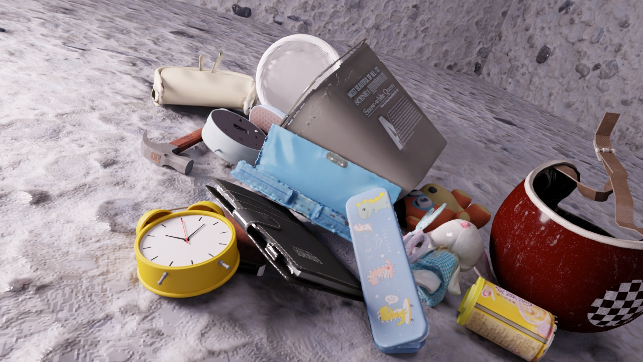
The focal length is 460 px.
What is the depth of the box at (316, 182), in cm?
68.7
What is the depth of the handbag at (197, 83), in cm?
98.6
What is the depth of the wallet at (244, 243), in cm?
61.4
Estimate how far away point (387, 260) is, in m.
0.529
